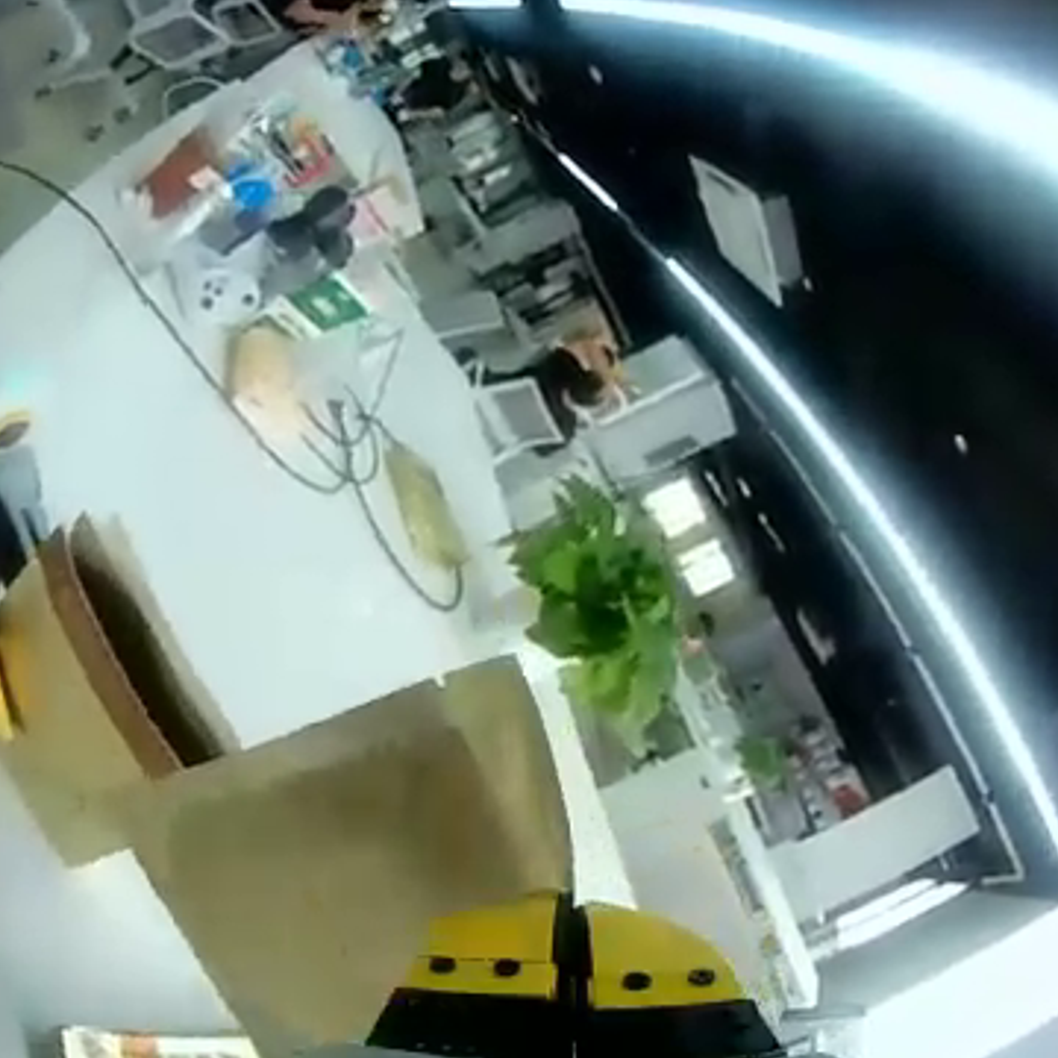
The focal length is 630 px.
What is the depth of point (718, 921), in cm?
106.7
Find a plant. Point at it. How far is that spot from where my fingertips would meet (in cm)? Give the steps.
Where the fingertips would meet: at (647, 855), depth ≈ 12.8 cm
Plant: at (601, 574), depth ≈ 84.2 cm
Forward = object depth - fingertip depth = 84.2 - 12.8 = 71.4 cm
Right of the fingertips ≈ -0.4 cm
Down from the fingertips ≈ -9.0 cm
Straight-line distance = sqrt(forward^2 + right^2 + down^2) = sqrt(71.4^2 + (-0.4)^2 + (-9.0)^2) = 72.0 cm
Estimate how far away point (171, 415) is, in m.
0.46
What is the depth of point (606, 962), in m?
0.08
